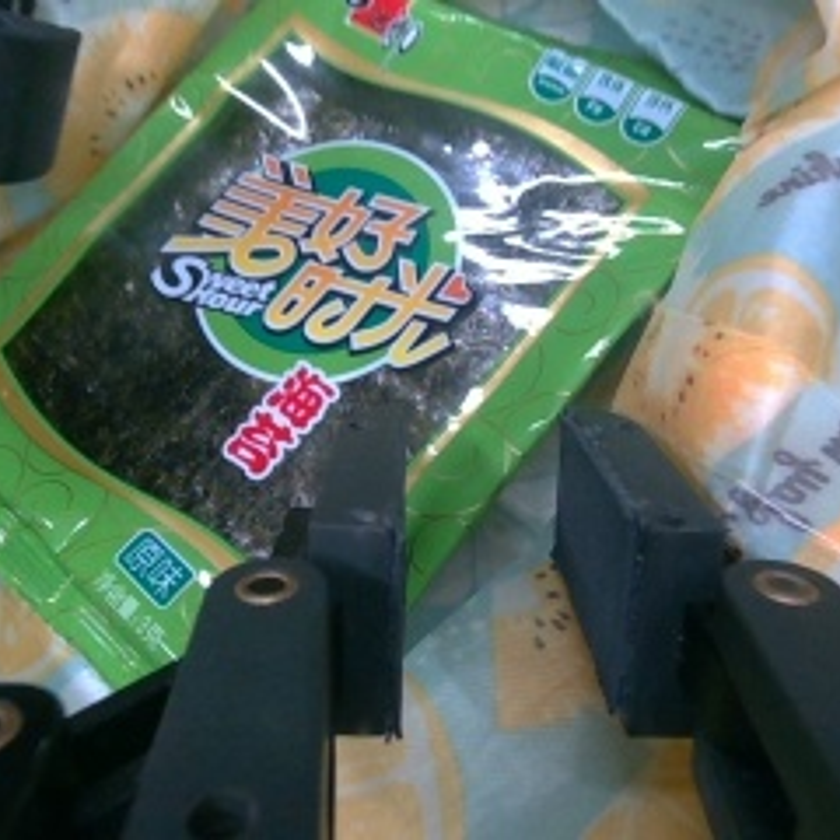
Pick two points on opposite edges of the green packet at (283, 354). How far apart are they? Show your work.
Real size: about 13.5 cm
Opposite edges: (41, 611), (570, 52)
Apparent size = sqrt((570 - 41)^2 + (611 - 52)^2) = 770 px
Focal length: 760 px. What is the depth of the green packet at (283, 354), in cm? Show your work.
Distance from the camera = focal length * real size / apparent size = 760 * 13.5 / 770 = 13.3 cm
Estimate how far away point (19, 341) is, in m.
0.143
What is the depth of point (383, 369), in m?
0.127
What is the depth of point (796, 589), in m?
0.064
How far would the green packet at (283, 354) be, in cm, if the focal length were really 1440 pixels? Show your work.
Distance from the camera = focal length * real size / apparent size = 1440 * 13.5 / 770 = 25.2 cm
